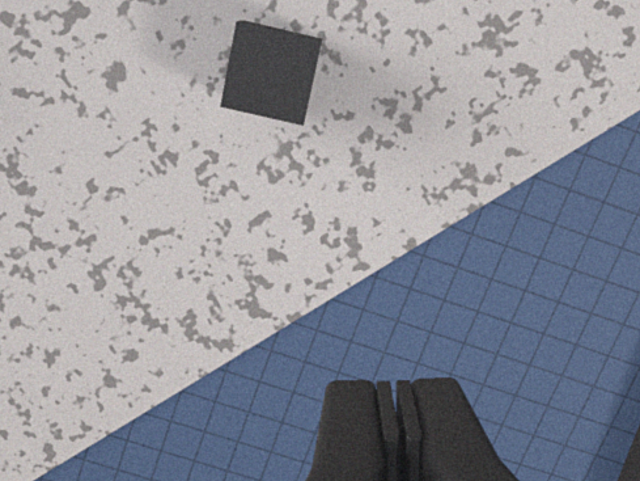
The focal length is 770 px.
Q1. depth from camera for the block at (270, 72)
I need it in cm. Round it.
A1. Approx. 17 centimeters.

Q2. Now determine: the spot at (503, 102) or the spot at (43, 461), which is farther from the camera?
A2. The spot at (43, 461).

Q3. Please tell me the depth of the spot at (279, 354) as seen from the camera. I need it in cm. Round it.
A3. Approx. 21 centimeters.

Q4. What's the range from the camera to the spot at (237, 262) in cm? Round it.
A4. Approx. 20 centimeters.

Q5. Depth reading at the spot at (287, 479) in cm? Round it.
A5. Approx. 22 centimeters.

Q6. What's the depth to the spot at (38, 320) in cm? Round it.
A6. Approx. 21 centimeters.

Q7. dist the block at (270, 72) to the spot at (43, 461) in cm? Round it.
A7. Approx. 13 centimeters.

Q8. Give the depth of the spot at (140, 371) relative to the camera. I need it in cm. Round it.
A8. Approx. 21 centimeters.

